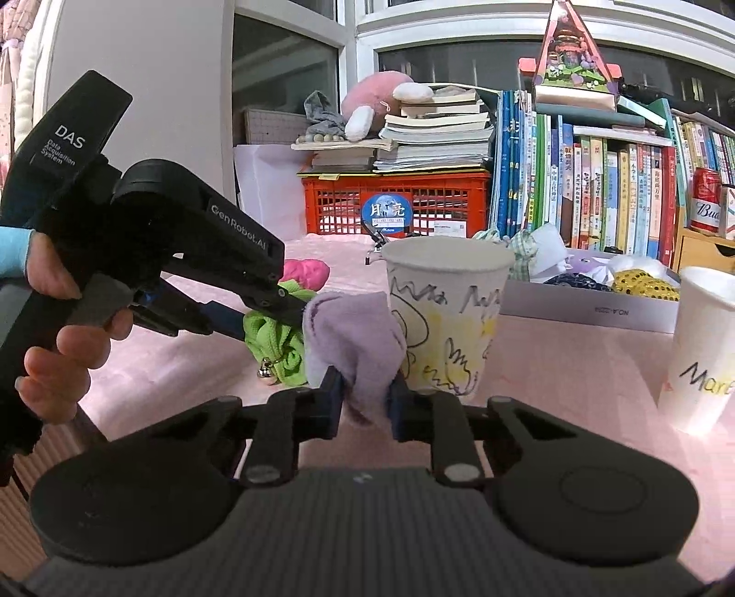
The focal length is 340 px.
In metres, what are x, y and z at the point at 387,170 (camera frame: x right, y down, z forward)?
(0.043, -0.219, 0.585)

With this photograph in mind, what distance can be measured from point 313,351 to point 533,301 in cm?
23.7

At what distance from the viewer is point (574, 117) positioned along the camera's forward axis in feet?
1.510

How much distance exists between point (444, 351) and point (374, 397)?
0.065m

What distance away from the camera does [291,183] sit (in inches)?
26.71

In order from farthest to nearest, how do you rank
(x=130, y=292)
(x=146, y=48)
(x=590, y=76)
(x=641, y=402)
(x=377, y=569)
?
1. (x=590, y=76)
2. (x=146, y=48)
3. (x=641, y=402)
4. (x=130, y=292)
5. (x=377, y=569)

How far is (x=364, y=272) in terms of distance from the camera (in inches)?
18.25

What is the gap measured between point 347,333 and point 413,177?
50.9 centimetres

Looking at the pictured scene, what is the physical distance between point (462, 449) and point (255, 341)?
0.564 feet

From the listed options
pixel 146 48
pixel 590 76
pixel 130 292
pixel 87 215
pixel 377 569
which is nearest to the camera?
pixel 377 569

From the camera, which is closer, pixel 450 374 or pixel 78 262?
pixel 78 262

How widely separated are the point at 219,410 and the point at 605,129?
65.9cm

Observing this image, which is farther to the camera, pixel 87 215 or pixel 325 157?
pixel 325 157

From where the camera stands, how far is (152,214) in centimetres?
11.3

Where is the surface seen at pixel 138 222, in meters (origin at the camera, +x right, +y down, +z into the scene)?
(-0.091, -0.028, 0.115)

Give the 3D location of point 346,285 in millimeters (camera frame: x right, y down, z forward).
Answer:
(-21, -8, 410)

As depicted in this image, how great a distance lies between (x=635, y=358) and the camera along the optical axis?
0.694ft

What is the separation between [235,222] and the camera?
0.141 meters

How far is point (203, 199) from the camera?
0.126 metres

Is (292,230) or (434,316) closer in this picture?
(434,316)

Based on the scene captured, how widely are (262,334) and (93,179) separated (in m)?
0.136

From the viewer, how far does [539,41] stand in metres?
0.570

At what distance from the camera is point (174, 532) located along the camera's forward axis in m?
0.036
